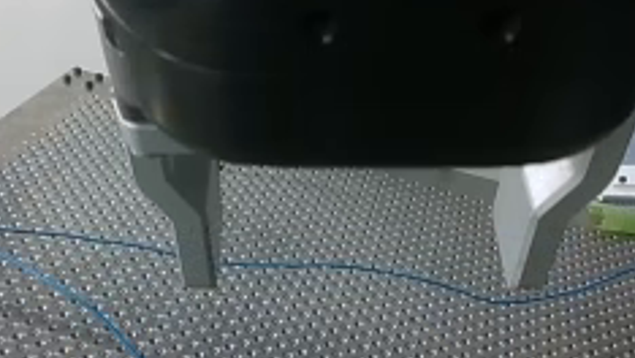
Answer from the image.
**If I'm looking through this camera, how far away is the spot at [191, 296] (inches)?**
29.1 in

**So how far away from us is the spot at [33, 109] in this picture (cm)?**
99.1 cm

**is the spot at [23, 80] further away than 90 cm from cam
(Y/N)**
Y

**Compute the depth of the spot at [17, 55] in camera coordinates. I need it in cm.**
166.1 cm

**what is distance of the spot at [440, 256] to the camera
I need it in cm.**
87.7 cm

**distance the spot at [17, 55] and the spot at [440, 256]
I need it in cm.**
112.1 cm

